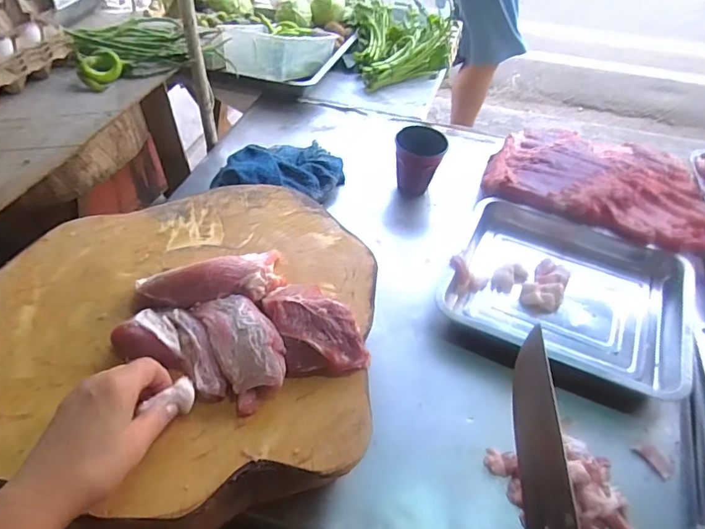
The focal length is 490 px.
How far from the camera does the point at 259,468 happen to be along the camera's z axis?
407 mm

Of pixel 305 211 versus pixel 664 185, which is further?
pixel 664 185

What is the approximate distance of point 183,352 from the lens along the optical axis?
45.4cm

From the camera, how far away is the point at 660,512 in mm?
487

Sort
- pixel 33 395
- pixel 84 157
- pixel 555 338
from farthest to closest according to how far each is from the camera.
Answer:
pixel 84 157
pixel 555 338
pixel 33 395

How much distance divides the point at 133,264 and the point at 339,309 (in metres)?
0.244

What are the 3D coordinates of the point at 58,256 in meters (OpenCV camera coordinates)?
(-0.324, -0.009, 0.544)

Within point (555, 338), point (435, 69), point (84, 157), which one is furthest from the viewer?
point (435, 69)

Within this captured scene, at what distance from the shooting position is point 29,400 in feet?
1.405

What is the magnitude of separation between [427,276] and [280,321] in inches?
11.91

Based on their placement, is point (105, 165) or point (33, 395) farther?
point (105, 165)

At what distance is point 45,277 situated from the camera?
1.714ft

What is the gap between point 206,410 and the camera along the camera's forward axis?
0.433 meters

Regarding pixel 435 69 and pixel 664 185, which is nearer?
pixel 664 185

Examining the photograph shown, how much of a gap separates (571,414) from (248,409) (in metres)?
0.374

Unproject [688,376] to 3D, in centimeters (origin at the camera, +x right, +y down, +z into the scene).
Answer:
(39.2, 13.1, 56.2)

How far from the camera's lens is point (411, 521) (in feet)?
1.563

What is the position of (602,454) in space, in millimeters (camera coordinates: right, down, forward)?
(278, 212, 538)

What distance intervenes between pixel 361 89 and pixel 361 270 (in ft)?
2.083

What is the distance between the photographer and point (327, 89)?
3.530 feet

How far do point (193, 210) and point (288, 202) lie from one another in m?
0.119

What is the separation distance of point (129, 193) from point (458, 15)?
1.277m

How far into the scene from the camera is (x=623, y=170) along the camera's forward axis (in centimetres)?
78.6
